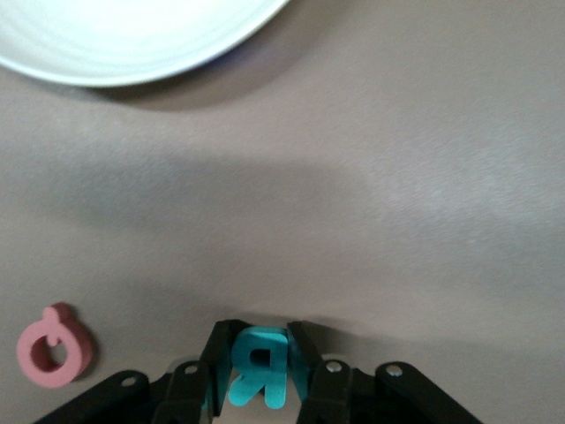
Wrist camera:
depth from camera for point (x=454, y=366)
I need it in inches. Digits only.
5.8
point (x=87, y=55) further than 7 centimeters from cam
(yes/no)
Yes
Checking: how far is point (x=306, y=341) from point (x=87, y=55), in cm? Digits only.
15.4
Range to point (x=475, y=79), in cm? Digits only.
14.1
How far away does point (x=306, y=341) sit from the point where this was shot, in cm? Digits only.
13.8
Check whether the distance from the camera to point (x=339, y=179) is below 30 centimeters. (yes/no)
Yes
